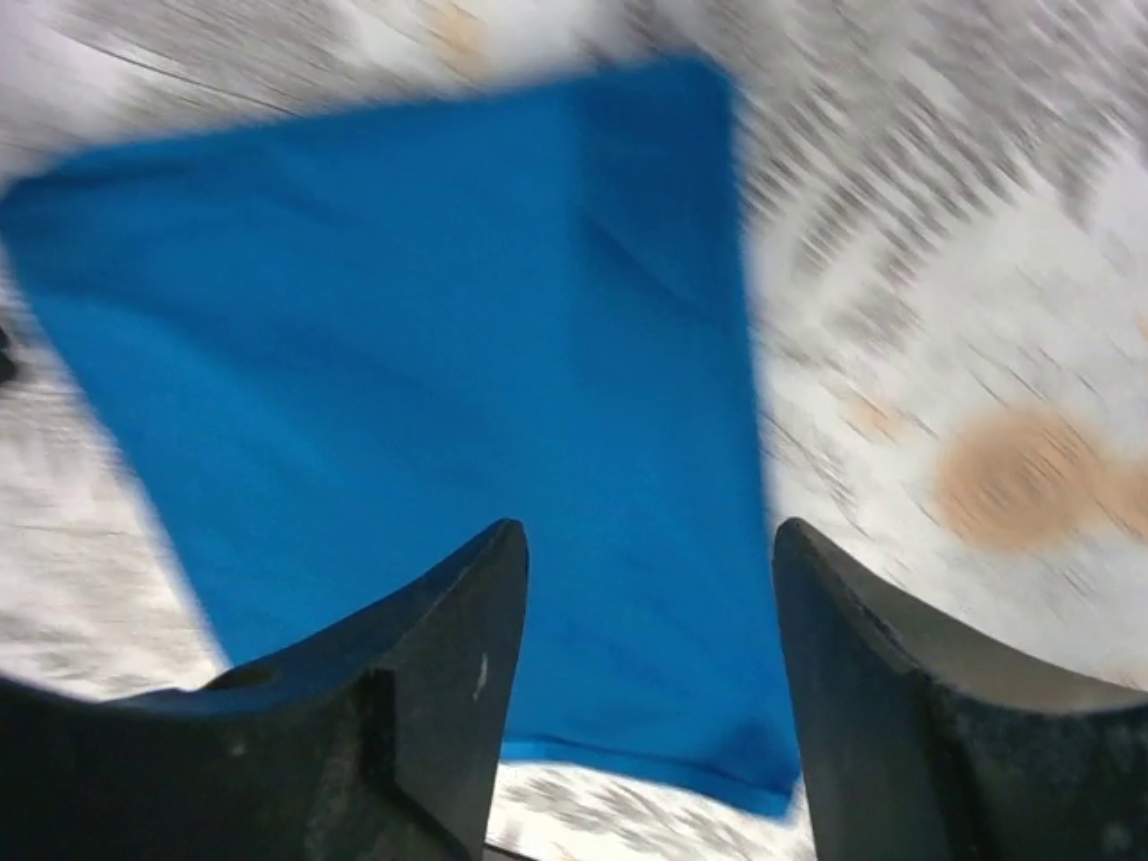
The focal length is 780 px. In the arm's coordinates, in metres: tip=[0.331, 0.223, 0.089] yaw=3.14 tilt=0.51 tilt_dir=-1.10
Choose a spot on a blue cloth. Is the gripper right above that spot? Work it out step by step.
Blue cloth: at (390, 309)
Going straight down, the gripper lands at: (724, 385)
Error right in the image ≈ -0.100 m
Error up in the image ≈ 0.019 m
Image right, in the arm's axes = (cos(yaw), sin(yaw)) = (cos(3.14), sin(3.14)) = (-1.000, 0.002)
Image up, in the arm's axes = (-sin(yaw), cos(yaw)) = (-0.002, -1.000)
Move = error right × image right + error up × image up = -0.100 × (-1.000, 0.002) + 0.019 × (-0.002, -1.000) = (0.100, -0.019) m
Target = tip + move = (0.331, 0.223) + (0.100, -0.019) = (0.431, 0.204) m
Distance to move = √(0.100² + (-0.019)²) = 0.102 m
Lined up (within 0.02 m)? 0.102 ≥ 0.02, so no
